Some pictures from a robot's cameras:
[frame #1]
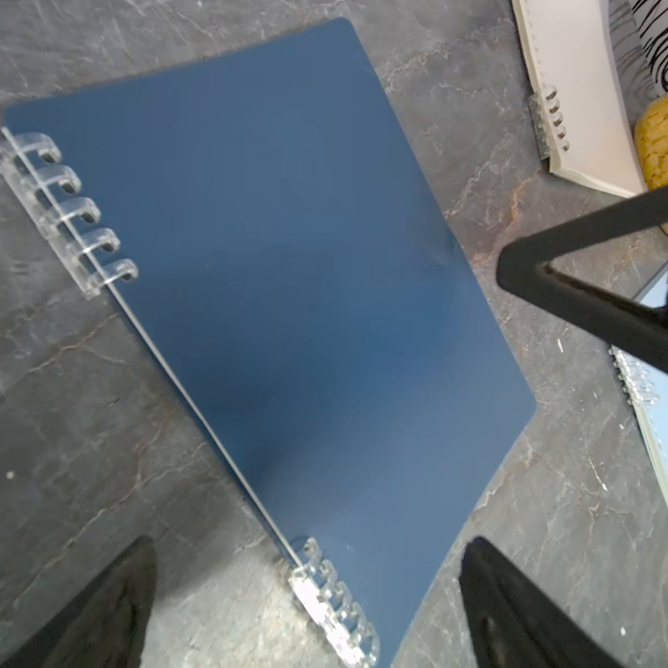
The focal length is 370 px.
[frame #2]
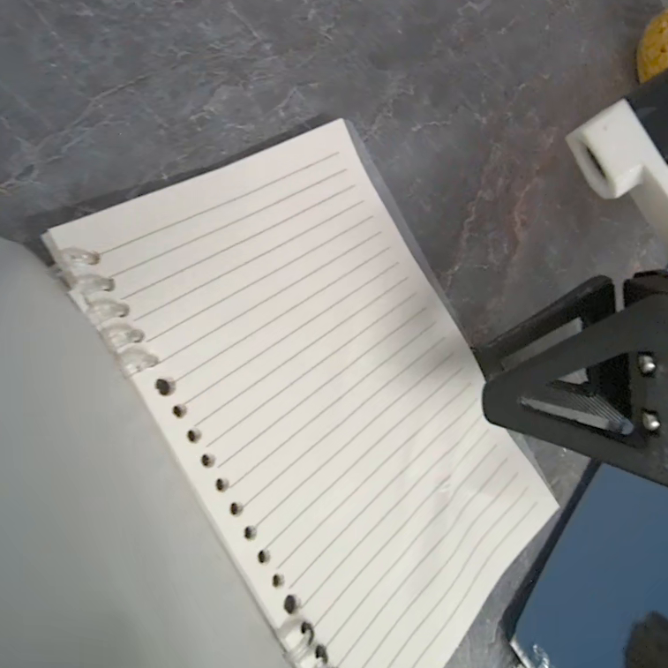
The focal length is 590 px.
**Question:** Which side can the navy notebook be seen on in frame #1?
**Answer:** left

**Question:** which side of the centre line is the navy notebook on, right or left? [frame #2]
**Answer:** right

